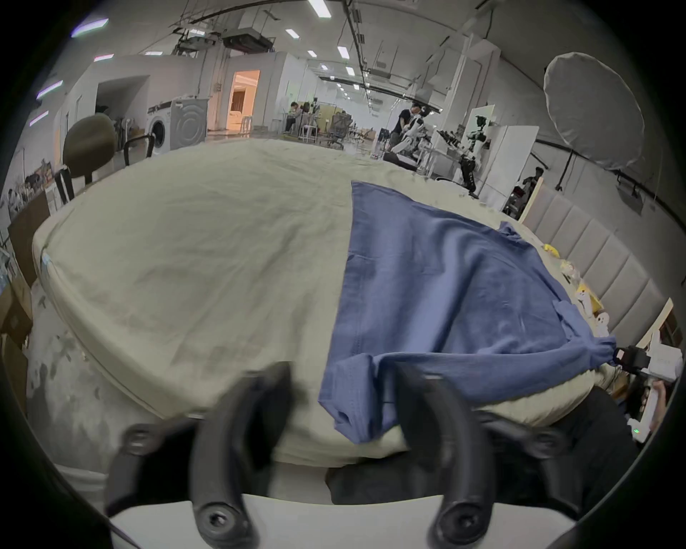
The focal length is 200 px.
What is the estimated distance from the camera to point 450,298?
185 mm

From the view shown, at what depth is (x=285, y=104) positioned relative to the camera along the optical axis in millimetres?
4867

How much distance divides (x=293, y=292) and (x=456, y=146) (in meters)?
3.083

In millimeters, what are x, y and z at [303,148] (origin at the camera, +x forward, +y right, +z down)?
(780, -174, -565)

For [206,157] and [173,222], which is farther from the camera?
[206,157]

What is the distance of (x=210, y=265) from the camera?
0.159 meters

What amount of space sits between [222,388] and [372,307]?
0.408ft

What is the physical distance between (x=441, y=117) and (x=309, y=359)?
21.691ft

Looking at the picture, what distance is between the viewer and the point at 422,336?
0.150 metres

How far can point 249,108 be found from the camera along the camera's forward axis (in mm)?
4738

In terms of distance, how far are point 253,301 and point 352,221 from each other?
0.184 meters

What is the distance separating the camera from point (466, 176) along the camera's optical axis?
2438 millimetres

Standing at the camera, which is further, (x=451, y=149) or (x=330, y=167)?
(x=451, y=149)

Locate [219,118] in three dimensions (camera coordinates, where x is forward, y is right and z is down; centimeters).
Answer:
(467.8, -420.7, -532.9)

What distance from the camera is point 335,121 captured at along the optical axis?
3978mm

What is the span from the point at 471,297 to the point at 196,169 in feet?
1.911

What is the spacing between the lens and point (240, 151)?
0.558m

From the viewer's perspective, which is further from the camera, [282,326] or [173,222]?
[173,222]

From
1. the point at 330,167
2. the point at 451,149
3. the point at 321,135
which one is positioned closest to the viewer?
the point at 330,167

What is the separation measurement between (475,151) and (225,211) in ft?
10.229

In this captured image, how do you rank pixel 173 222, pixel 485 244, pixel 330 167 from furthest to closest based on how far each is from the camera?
pixel 330 167 > pixel 485 244 > pixel 173 222

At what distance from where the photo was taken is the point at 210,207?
0.766 ft

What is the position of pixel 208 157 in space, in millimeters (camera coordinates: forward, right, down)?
(448, -395, -346)
